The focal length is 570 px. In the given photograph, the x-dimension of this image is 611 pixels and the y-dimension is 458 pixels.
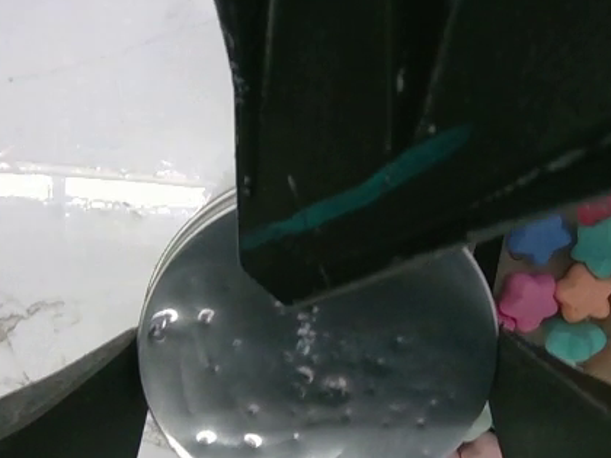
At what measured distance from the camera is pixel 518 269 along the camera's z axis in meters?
0.224

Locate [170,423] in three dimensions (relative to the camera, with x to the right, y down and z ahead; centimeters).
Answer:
(-3.1, 4.6, 13.1)

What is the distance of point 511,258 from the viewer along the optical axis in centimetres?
22.4

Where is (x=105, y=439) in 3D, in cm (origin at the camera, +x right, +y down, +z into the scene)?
(-4.1, 4.3, 11.5)

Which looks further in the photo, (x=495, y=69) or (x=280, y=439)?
(x=280, y=439)

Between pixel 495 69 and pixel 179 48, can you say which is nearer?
pixel 495 69

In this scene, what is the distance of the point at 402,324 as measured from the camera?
0.424 ft

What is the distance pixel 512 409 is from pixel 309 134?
9.1cm

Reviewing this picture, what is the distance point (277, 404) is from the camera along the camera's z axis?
0.432 feet

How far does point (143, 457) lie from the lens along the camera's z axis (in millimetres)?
253

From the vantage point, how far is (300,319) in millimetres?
127

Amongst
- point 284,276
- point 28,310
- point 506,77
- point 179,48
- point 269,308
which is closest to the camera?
point 506,77

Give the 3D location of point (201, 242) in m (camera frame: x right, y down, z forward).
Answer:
(-0.022, 0.003, 0.122)

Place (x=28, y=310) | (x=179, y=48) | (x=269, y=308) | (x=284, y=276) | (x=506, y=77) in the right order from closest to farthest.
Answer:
(x=506, y=77) → (x=284, y=276) → (x=269, y=308) → (x=179, y=48) → (x=28, y=310)

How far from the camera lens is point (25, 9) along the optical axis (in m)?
0.207

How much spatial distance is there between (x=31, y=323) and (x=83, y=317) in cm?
2.2

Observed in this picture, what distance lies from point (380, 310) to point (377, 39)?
0.086 metres

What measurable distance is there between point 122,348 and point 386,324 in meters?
0.060

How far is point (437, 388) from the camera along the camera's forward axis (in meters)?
0.133

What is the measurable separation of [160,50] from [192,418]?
0.450ft

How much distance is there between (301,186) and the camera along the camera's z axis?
0.215 feet

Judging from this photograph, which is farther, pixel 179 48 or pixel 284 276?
pixel 179 48
